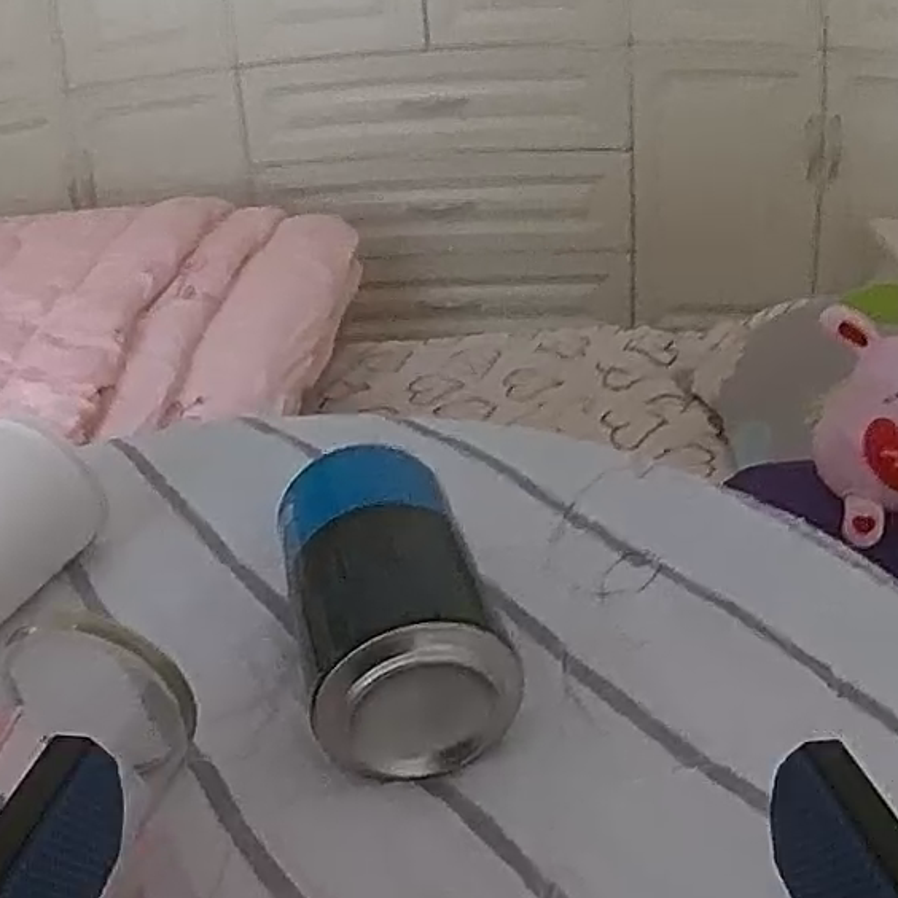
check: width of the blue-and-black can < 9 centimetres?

Yes.

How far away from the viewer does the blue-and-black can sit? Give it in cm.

27.4

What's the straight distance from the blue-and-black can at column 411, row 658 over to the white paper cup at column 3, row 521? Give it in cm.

19.2

